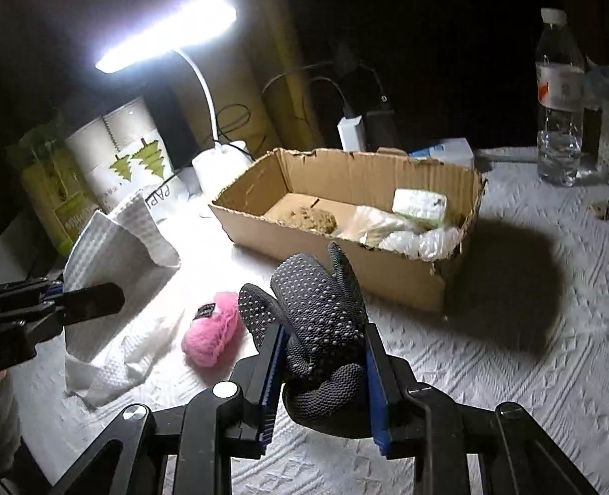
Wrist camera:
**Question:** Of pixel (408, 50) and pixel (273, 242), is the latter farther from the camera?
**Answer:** no

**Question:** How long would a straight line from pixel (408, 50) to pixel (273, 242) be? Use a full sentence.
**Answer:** The distance from pixel (408, 50) to pixel (273, 242) is 407 mm.

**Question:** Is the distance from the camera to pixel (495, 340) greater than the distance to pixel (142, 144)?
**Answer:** no

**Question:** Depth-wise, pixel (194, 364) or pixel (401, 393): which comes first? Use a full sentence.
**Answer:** Comparing pixel (194, 364) with pixel (401, 393), the nearer to the camera is pixel (401, 393).

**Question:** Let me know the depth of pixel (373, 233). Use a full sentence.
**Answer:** Measured from the camera, pixel (373, 233) is 267 mm away.

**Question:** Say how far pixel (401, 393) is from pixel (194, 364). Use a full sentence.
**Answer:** From pixel (401, 393) to pixel (194, 364) it is 221 mm.

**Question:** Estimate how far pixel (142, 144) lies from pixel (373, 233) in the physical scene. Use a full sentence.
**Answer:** The real-world distance between pixel (373, 233) and pixel (142, 144) is approximately 365 mm.

